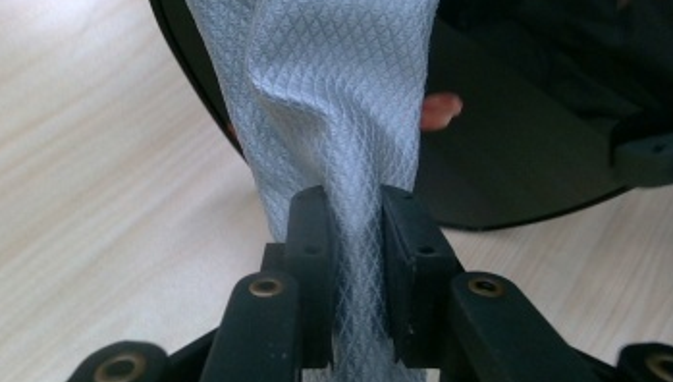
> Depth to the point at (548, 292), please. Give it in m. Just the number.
0.218
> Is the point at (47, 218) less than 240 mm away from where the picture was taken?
Yes
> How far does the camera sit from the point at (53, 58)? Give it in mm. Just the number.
222
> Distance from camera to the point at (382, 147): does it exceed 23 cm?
No
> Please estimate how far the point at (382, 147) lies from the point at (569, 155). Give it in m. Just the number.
0.109
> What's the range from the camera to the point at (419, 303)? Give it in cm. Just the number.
7.4
